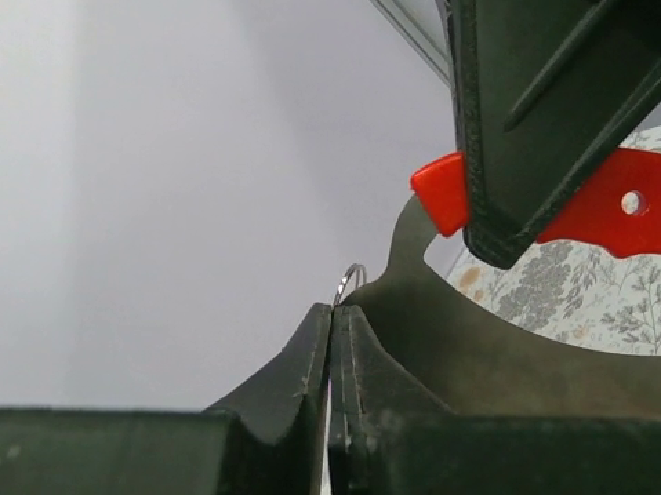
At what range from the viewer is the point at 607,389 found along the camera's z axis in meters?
0.144

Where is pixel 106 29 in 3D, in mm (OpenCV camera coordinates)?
(-292, -285, 704)

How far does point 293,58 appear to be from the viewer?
0.819 m

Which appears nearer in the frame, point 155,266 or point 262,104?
point 155,266

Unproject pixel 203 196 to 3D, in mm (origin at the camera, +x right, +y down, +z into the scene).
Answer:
(-176, -71, 748)

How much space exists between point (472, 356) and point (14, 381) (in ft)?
2.151

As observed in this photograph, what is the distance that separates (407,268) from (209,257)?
0.629 metres

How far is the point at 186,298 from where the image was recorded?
0.731 m

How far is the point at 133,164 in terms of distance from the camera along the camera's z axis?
0.710 m

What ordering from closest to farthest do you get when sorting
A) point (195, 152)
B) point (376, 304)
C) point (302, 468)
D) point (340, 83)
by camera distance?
point (302, 468)
point (376, 304)
point (195, 152)
point (340, 83)

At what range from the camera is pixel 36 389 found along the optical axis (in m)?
0.648

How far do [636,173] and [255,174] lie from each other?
2.231 ft

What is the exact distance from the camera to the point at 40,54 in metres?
0.668

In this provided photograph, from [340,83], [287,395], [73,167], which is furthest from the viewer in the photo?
[340,83]

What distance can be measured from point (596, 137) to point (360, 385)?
8.8cm

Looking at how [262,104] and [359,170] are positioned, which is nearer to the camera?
[262,104]

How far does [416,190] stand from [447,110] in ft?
2.798

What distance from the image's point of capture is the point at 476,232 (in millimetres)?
138

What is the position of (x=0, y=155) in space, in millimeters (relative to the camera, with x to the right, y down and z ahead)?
(-394, -111, 645)

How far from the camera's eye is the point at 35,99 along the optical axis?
66.4 centimetres

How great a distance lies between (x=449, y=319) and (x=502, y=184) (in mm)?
39

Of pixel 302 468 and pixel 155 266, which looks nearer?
pixel 302 468

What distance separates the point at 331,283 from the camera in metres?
0.827
